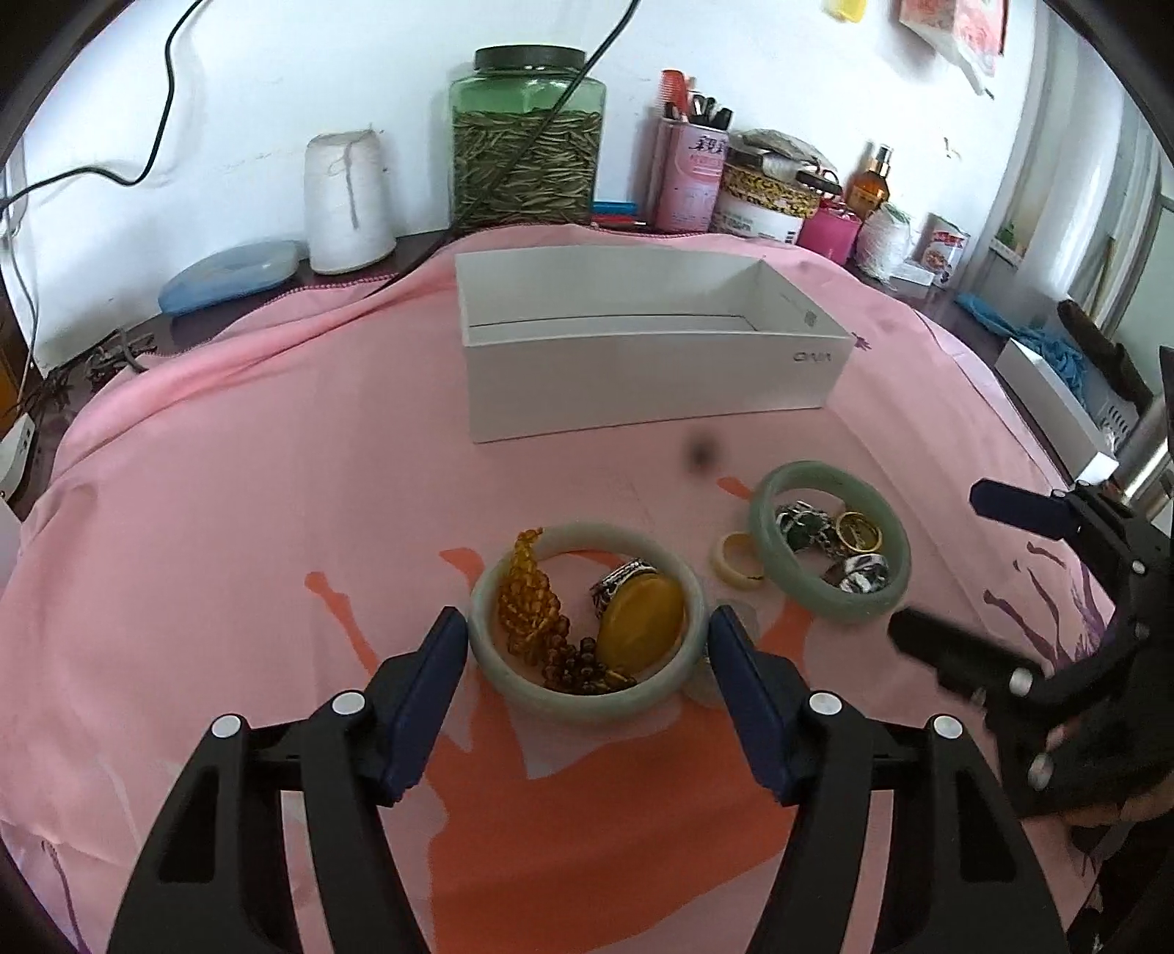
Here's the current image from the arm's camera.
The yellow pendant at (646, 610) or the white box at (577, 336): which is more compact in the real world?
yellow pendant
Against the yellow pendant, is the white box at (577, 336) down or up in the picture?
up
